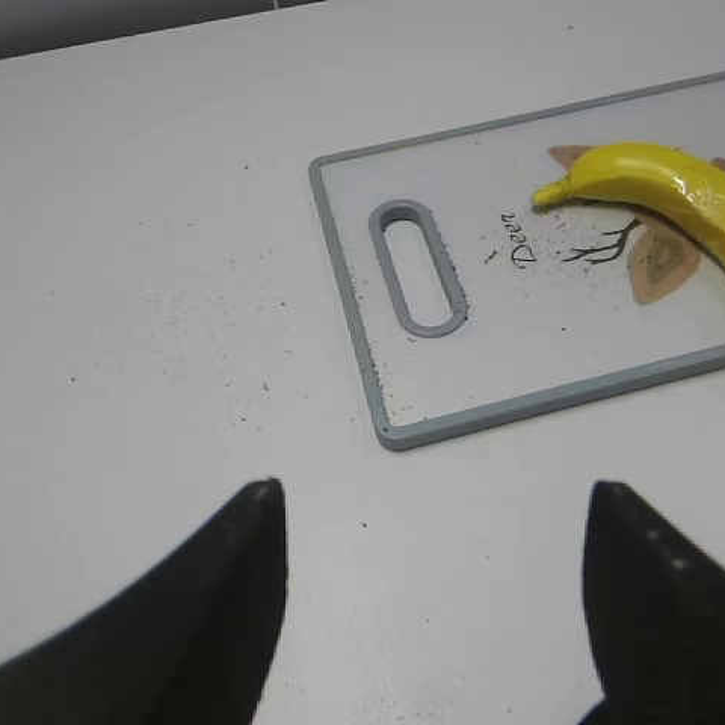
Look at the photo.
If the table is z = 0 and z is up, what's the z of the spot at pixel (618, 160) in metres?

0.033m

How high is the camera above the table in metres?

0.329m

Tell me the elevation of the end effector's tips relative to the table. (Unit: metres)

0.213m

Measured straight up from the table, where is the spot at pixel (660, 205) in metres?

0.018m

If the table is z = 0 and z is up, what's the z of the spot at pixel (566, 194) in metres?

0.015m

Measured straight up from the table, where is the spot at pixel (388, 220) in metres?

0.000m

